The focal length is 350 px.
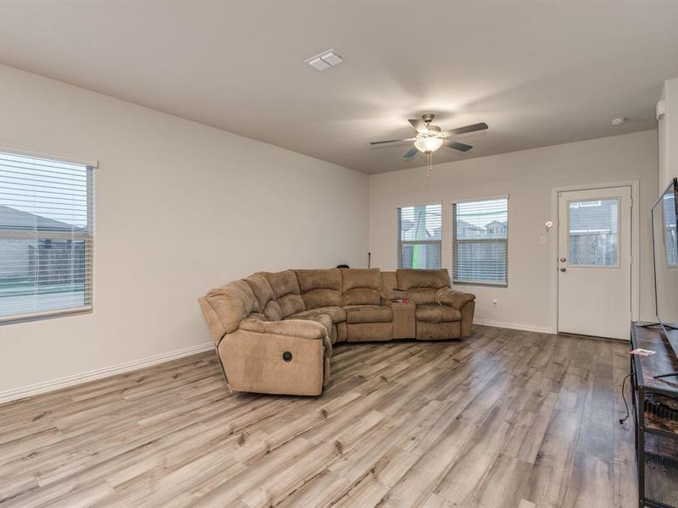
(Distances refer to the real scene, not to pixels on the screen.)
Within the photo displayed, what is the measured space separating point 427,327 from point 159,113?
4.18 meters

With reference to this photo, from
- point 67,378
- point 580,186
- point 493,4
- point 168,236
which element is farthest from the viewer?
point 580,186

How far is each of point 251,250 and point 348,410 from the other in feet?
9.13

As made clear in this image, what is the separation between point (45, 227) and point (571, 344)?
6082 millimetres

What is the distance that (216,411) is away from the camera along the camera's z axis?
107 inches

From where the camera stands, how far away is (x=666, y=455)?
2100mm

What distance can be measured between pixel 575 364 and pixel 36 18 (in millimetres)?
5573

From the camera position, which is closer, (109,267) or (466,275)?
(109,267)

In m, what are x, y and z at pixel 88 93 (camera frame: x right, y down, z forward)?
(-2.42, -1.55, 3.30)

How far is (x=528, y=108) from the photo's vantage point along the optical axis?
3.75m

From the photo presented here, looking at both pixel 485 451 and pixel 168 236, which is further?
pixel 168 236

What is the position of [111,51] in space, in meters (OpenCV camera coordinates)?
(-1.77, -1.57, 2.66)

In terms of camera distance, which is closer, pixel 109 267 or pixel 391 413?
pixel 391 413

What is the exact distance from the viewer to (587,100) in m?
3.53

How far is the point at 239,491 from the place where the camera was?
1.80 m

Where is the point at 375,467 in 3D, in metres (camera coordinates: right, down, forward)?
(0.21, 1.24, 2.01)

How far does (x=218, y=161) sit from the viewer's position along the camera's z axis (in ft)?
14.5

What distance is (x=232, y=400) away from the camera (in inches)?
115

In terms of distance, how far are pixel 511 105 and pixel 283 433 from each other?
3779 mm

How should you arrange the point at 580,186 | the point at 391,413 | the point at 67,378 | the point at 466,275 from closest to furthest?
1. the point at 391,413
2. the point at 67,378
3. the point at 580,186
4. the point at 466,275

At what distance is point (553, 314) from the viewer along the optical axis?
5.12 m

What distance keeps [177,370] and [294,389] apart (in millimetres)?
1500

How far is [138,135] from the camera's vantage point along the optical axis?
366 cm
